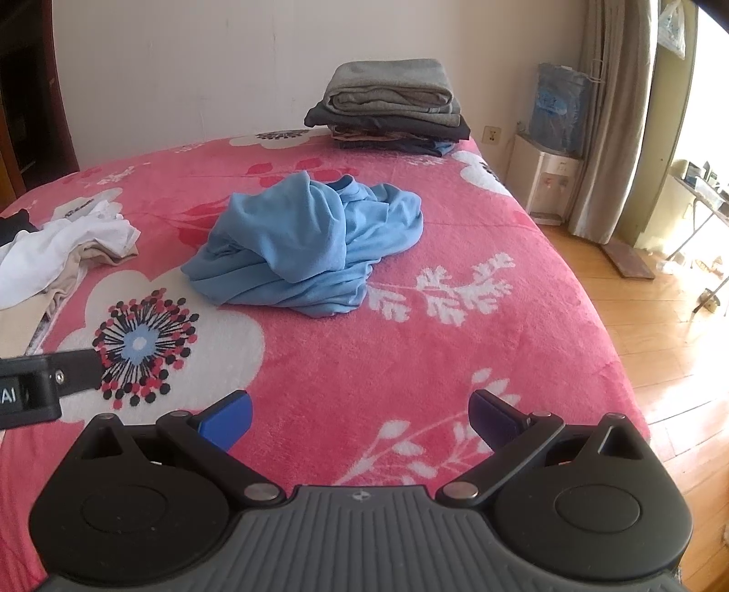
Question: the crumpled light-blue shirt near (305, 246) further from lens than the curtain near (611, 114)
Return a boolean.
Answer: False

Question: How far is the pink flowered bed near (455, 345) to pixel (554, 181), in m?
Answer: 1.424 m

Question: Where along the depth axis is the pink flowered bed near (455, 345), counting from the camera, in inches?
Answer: 10.9 in

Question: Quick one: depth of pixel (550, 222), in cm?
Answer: 143.1 cm

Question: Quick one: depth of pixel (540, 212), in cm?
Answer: 142.3 cm

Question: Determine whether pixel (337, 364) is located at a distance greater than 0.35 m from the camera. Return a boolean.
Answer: False

